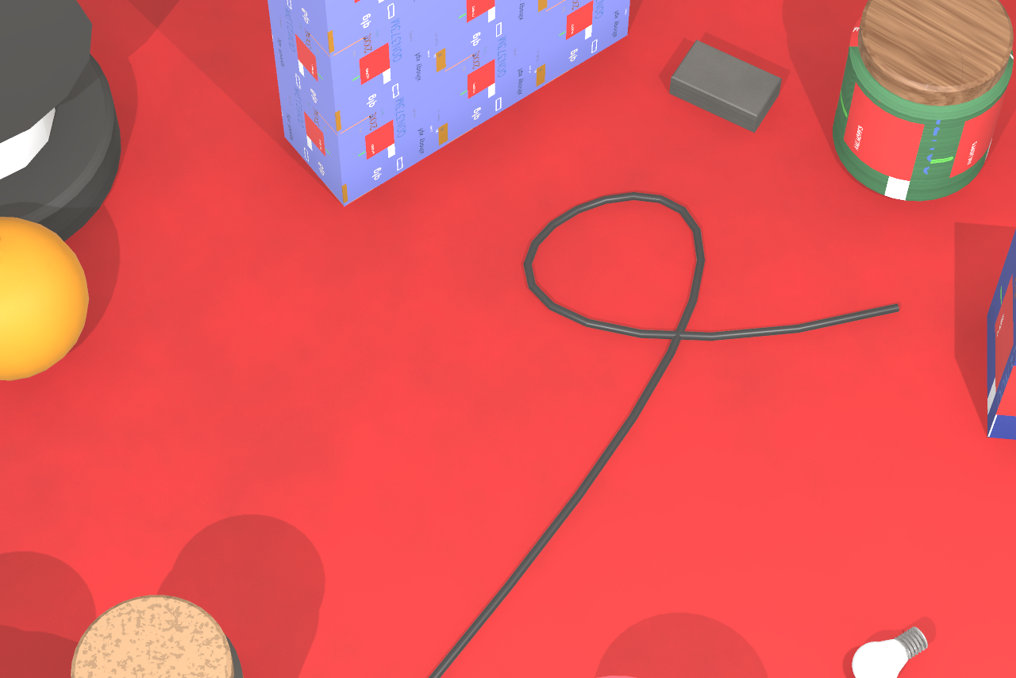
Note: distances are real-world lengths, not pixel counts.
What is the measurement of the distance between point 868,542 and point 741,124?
9.57 inches

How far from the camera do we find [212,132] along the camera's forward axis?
128.5 cm

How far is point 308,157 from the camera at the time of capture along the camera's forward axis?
49.92 inches

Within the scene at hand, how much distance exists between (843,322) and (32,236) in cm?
39.6

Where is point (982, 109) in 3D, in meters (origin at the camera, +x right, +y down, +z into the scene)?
(0.229, -0.111, 1.201)

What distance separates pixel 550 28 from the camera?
126.1 centimetres

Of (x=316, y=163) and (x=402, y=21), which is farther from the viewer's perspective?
(x=316, y=163)

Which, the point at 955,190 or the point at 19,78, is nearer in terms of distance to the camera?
the point at 19,78

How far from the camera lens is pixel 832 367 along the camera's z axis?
121.6cm

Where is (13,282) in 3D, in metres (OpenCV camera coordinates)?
(-0.230, -0.026, 1.156)

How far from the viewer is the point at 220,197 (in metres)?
1.26

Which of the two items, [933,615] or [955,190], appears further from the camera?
[955,190]

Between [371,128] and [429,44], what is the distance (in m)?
0.05

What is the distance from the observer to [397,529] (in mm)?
1170

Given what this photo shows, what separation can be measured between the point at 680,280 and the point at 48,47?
33.1 centimetres

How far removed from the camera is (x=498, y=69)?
4.130 feet

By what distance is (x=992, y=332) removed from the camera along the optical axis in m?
1.21
